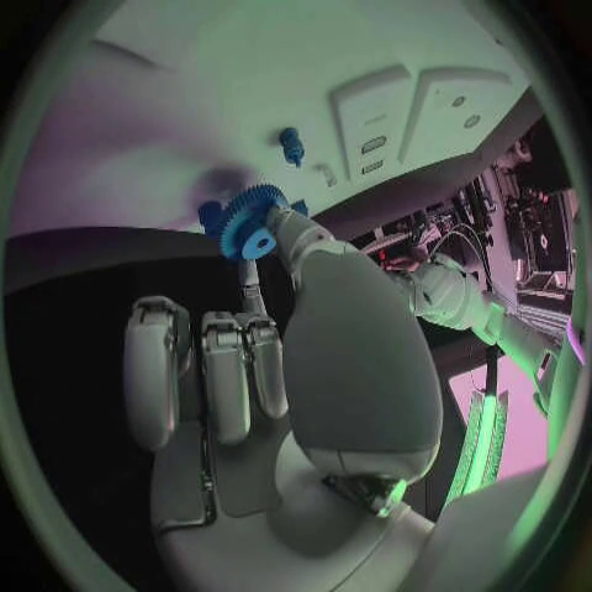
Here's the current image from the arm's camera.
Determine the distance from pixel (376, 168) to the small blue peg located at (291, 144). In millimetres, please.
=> Around 117 millimetres, point to point.
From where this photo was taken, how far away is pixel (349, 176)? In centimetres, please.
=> About 16.3 centimetres from the camera.
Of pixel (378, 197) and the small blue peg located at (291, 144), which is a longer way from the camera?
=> The farther one is pixel (378, 197).
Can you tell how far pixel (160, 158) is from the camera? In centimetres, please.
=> It's roughly 6.8 centimetres from the lens.
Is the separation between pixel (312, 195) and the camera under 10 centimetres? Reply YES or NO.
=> NO
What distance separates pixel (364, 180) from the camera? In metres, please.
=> It's about 0.177 metres away.
